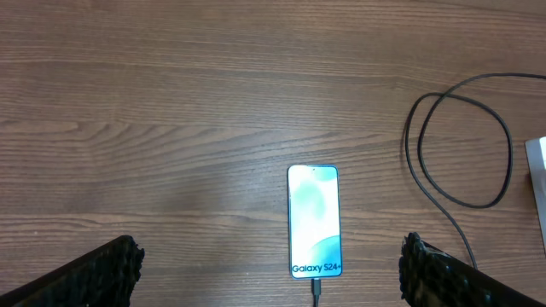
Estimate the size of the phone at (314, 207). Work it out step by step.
True span ≈ 15.8 cm
Edge pixels: (313, 165), (316, 278)
Apparent span = √((316 - 313)² + (278 - 165)²) = 113 px
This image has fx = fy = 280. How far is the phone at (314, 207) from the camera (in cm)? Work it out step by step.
Depth = focal length · true span / apparent span = 280 · 15.8 / 113 = 39.2 cm
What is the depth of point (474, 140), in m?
0.47
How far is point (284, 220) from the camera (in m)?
0.40
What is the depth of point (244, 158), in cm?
40.6
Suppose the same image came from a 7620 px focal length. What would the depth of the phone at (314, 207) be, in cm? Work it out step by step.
Depth = focal length · true span / apparent span = 7620 · 15.8 / 113 = 1065.5 cm
